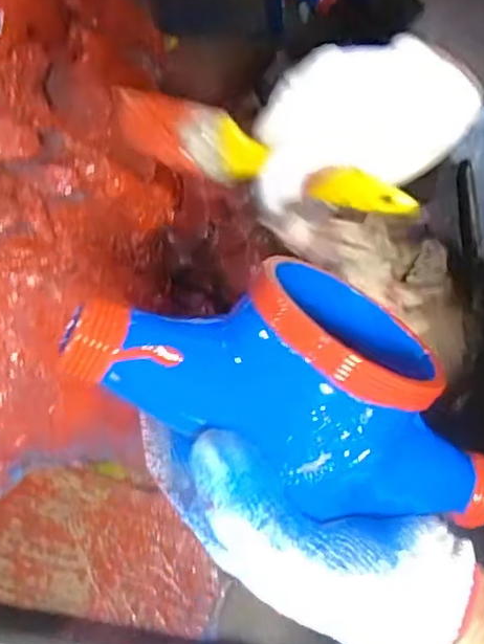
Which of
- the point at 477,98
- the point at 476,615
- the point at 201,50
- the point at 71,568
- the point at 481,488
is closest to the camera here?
the point at 476,615

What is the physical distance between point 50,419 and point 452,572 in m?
0.293

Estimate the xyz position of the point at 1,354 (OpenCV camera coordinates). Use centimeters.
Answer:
(-15.8, 2.2, 42.1)

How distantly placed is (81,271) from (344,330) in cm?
26.6

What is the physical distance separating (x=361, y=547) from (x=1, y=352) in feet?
0.959

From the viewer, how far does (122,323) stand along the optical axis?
0.718 feet

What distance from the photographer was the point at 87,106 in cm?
48.5

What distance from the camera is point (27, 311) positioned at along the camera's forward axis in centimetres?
43.5

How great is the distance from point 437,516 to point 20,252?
315mm

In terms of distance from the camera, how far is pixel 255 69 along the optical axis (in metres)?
0.795

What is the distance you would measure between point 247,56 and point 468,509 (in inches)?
25.76

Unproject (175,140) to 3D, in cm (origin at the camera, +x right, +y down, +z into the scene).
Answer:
(-3.8, -10.4, 37.2)

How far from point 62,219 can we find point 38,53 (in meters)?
0.104

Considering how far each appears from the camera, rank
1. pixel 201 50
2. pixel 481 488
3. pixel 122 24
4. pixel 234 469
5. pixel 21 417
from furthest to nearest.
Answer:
pixel 201 50, pixel 122 24, pixel 21 417, pixel 481 488, pixel 234 469

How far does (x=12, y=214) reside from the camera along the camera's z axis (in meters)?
0.410

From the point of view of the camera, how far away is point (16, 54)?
0.397 metres

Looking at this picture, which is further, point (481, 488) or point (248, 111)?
point (248, 111)

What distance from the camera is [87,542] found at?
673mm

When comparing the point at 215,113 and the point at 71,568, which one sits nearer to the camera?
the point at 215,113

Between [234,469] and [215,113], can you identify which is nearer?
[234,469]

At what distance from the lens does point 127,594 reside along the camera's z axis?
0.662m

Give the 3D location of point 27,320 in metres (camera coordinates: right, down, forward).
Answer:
(-0.145, 0.000, 0.434)

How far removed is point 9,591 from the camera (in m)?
0.670
